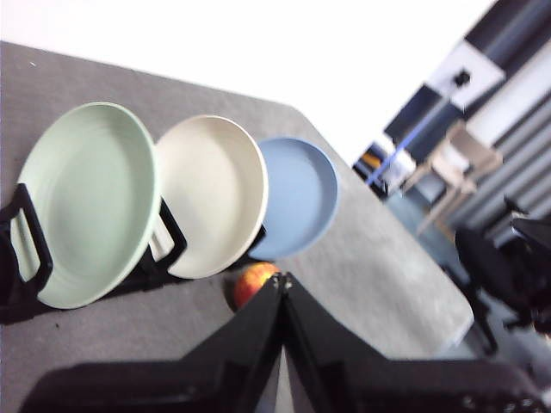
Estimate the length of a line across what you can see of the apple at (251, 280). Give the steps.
Real size ≈ 6.4 cm
Opposite edges: (234, 297), (270, 263)
Apparent size = √((270 − 234)² + (297 − 263)²) = 50 px
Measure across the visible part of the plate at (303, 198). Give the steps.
Real size ≈ 17.8 cm
Opposite edges: (290, 254), (301, 140)
Apparent size = √((301 − 290)² + (254 − 140)²) = 115 px
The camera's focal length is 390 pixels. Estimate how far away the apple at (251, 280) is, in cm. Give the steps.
Distance = focal length × real size ÷ apparent size = 390 × 6.4 ÷ 50 = 49.9 cm
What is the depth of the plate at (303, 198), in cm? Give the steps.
Distance = focal length × real size ÷ apparent size = 390 × 17.8 ÷ 115 = 60.4 cm
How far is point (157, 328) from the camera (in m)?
0.441
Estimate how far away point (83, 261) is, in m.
0.386
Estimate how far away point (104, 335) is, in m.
0.403
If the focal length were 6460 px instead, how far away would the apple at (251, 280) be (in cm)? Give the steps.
Distance = focal length × real size ÷ apparent size = 6460 × 6.4 ÷ 50 = 826.9 cm
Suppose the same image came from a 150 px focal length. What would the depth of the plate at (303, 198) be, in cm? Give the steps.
Distance = focal length × real size ÷ apparent size = 150 × 17.8 ÷ 115 = 23.2 cm
